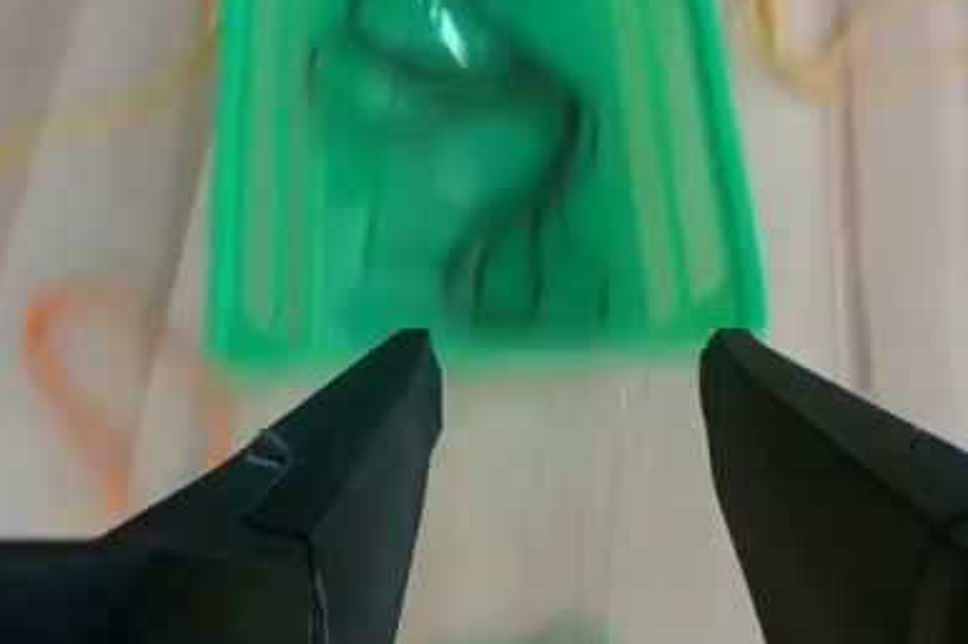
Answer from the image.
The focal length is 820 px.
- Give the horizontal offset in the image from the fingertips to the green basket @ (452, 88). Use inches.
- left by 1 in
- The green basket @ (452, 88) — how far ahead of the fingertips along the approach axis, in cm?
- 14 cm
